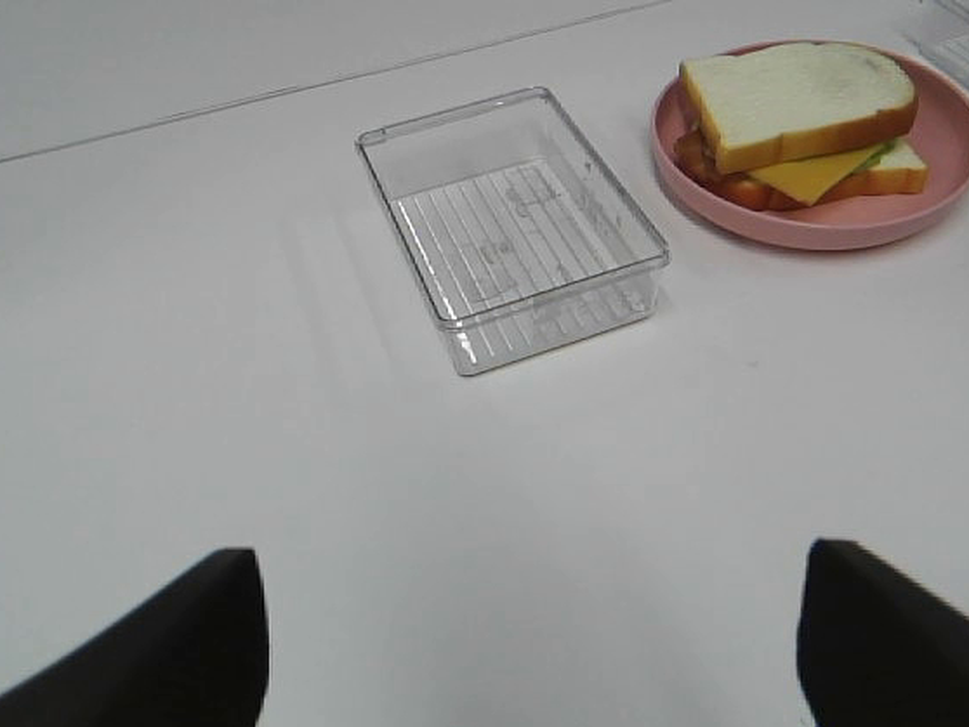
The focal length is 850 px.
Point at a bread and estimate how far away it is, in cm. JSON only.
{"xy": [785, 103], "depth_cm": 53.8}
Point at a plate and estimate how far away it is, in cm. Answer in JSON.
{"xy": [947, 130], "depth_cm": 56.9}
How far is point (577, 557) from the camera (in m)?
0.40
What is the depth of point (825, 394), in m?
0.45
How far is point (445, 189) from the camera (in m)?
0.59
